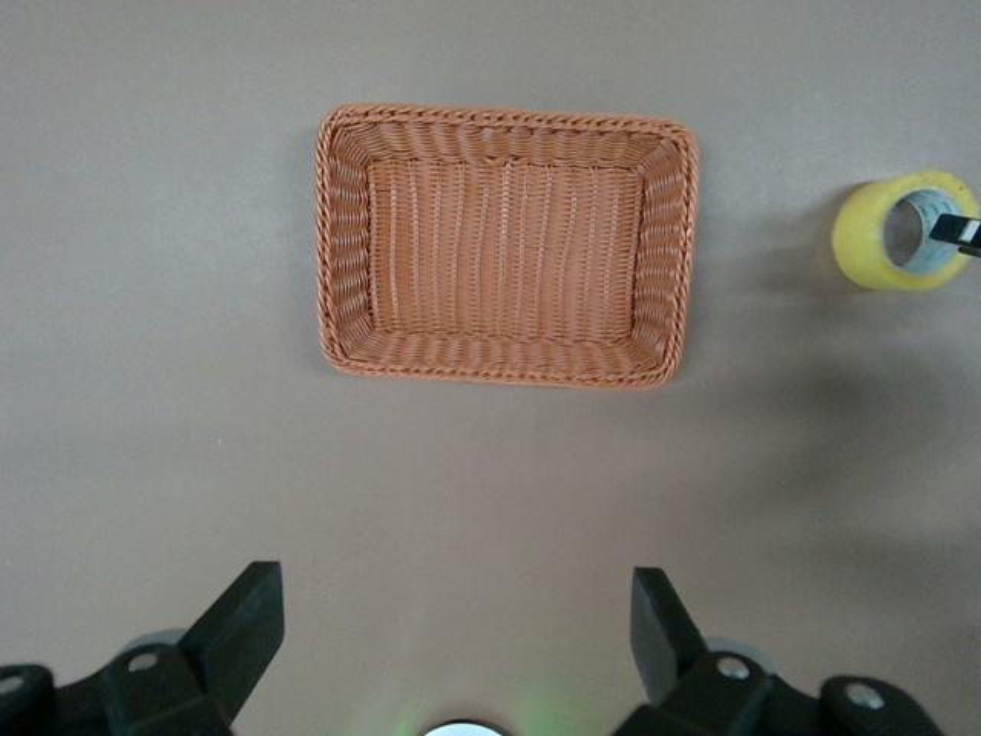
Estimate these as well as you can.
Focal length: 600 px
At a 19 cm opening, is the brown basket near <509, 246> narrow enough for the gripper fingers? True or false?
False.
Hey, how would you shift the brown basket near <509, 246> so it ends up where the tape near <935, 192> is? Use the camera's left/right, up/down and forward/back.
Right by 39.7 cm, up by 4.1 cm, back by 4.9 cm.
